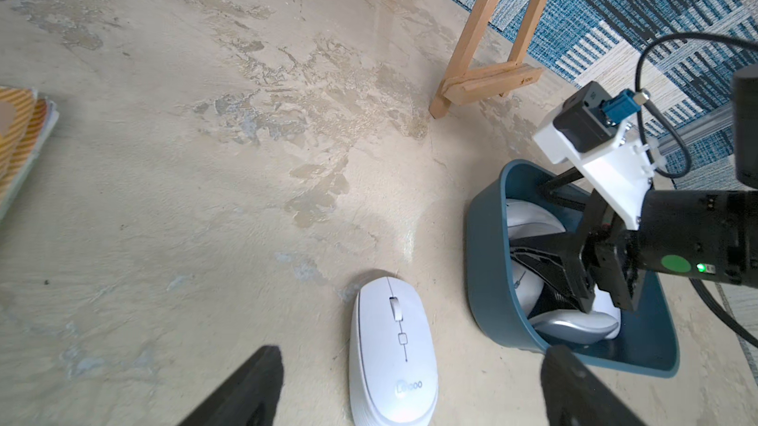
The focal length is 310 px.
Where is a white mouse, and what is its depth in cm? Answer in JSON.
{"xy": [393, 366], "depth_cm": 19.4}
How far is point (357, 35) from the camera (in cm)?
34.7
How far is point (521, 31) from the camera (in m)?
0.397
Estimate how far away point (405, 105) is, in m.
0.341
